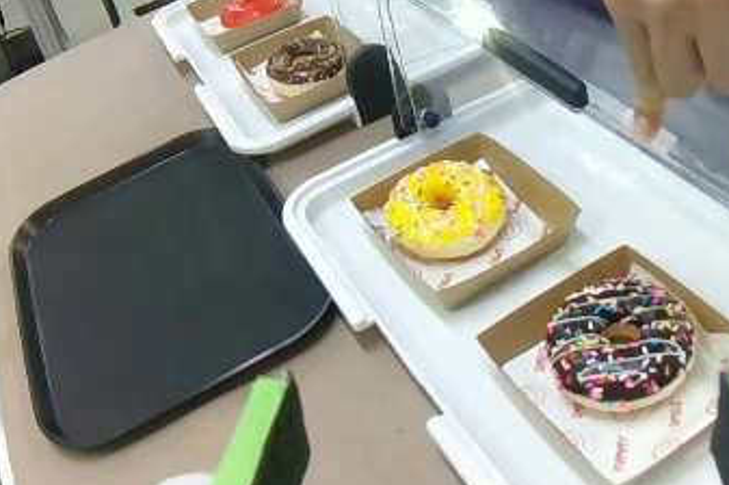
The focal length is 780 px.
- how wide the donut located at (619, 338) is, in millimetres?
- Around 91 mm
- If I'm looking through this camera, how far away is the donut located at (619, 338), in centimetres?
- Around 46.4 cm
